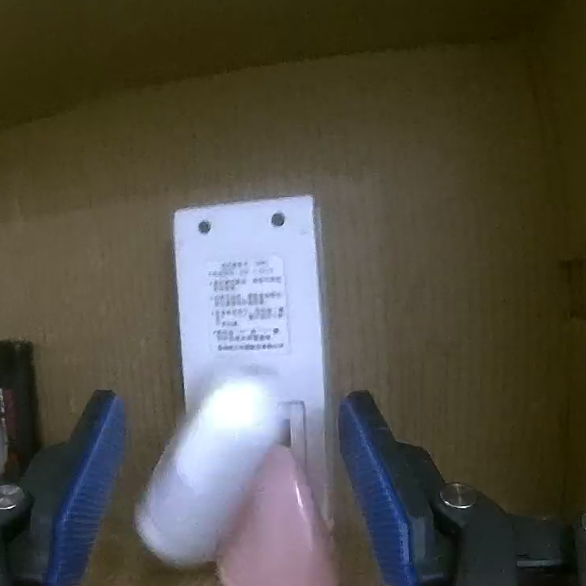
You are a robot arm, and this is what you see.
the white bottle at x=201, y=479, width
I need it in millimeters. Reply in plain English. The white bottle at x=201, y=479 is approximately 26 millimeters in width.
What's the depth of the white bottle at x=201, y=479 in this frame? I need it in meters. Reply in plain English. Measured from the camera, the white bottle at x=201, y=479 is 0.126 meters away.
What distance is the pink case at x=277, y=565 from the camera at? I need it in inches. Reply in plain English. From the viewpoint of this photo, the pink case at x=277, y=565 is 4.7 inches away.
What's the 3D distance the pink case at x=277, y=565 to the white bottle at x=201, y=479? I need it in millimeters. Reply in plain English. The 3D distance between the pink case at x=277, y=565 and the white bottle at x=201, y=479 comes to 33 millimeters.
